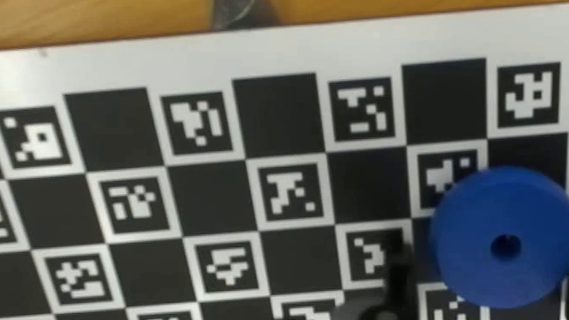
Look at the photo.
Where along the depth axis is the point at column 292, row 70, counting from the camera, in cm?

15.0

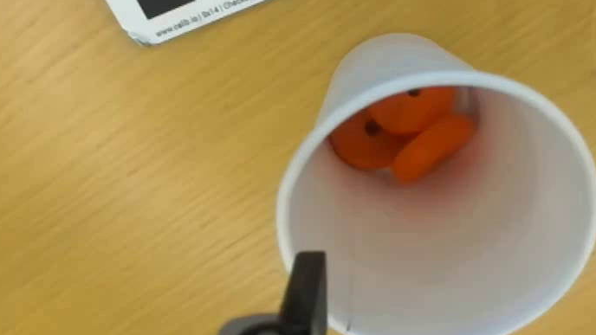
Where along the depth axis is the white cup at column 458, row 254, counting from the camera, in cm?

21.7

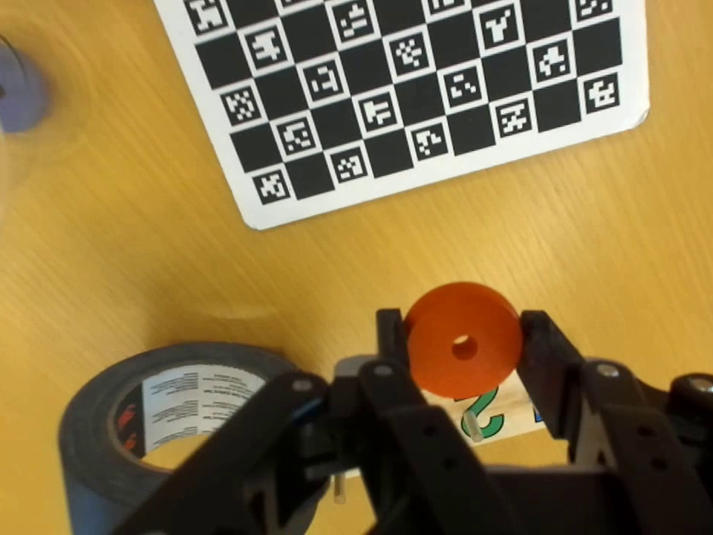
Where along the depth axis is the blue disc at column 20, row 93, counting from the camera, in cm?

24.8

